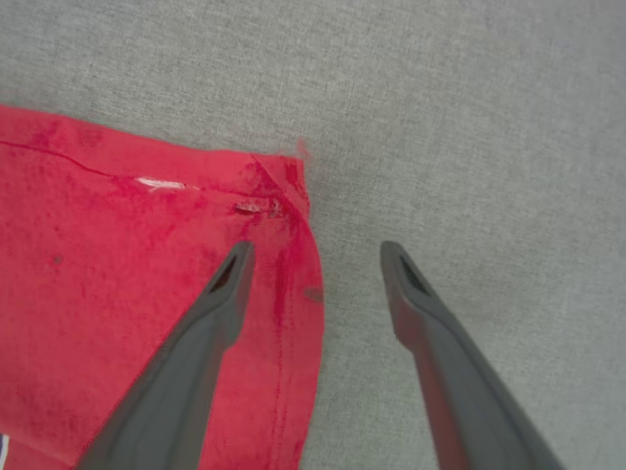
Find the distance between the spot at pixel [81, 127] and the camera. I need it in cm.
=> 13.2 cm
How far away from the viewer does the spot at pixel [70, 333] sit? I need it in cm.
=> 13.6 cm
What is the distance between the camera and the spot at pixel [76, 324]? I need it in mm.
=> 136 mm
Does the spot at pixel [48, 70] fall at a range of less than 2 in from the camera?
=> no
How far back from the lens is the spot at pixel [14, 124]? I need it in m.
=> 0.128 m
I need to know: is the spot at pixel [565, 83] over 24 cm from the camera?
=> no
